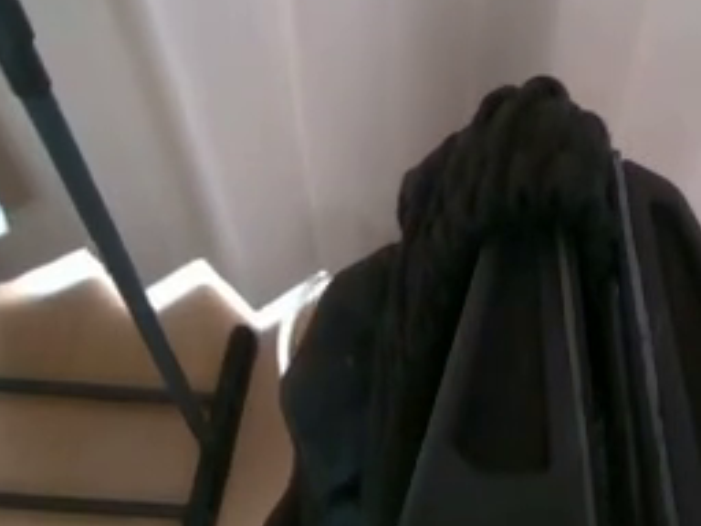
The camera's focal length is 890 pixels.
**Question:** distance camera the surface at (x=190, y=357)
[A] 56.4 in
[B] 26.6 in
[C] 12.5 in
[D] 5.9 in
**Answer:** [A] 56.4 in

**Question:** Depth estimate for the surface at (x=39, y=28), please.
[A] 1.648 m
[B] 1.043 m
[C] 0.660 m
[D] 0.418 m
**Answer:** [B] 1.043 m

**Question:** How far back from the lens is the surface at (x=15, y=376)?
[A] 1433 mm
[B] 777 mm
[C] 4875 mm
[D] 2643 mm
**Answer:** [A] 1433 mm

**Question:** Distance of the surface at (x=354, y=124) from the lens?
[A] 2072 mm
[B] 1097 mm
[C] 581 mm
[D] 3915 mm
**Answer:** [B] 1097 mm

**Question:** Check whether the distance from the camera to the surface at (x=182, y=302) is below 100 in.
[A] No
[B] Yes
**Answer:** [B] Yes

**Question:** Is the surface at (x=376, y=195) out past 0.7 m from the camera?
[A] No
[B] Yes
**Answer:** [B] Yes

